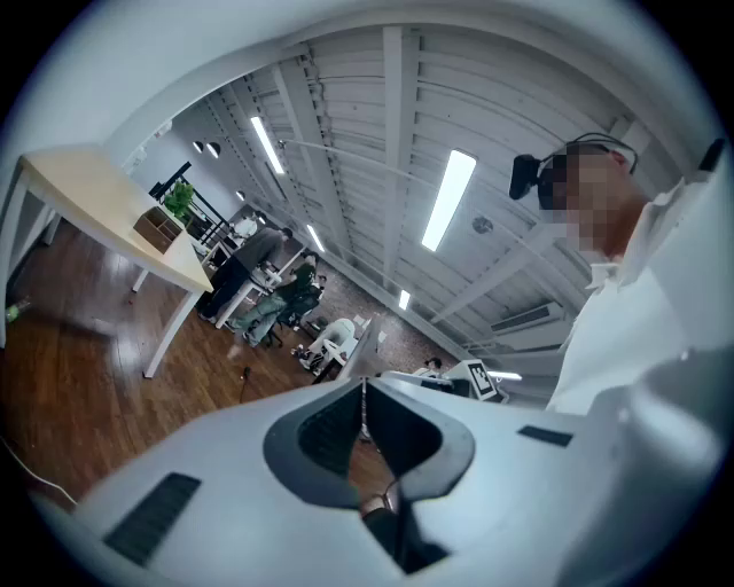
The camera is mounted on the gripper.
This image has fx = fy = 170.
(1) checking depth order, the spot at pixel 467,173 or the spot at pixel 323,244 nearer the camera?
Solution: The spot at pixel 467,173 is nearer the lens.
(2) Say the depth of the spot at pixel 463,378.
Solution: The depth is 0.22 meters.
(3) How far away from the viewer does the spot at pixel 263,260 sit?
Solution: It's about 1.76 meters away.
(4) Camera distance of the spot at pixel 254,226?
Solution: Looks like 3.19 meters.
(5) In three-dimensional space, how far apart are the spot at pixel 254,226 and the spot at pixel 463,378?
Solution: Approximately 4.22 meters.
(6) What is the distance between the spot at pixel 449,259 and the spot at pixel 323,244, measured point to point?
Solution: Looks like 3.55 meters.
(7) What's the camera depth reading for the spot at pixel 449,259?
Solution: Depth: 2.63 meters.
